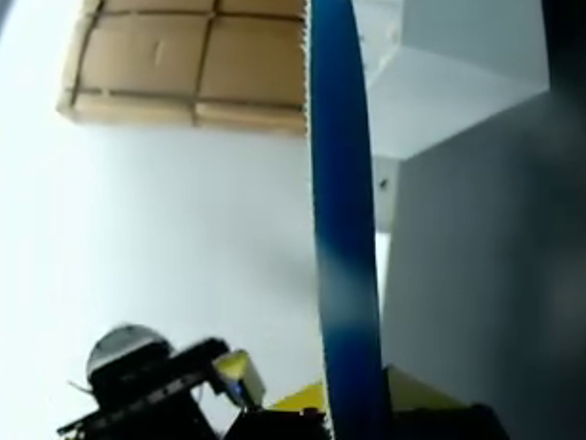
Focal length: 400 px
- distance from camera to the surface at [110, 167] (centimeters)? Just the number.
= 144.9
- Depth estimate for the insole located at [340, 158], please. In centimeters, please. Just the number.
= 7.6
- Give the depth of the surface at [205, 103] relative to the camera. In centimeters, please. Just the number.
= 135.6
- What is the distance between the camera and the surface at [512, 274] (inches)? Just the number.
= 12.5
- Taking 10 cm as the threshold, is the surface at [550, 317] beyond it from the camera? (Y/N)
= Y
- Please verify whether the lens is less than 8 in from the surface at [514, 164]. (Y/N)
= N
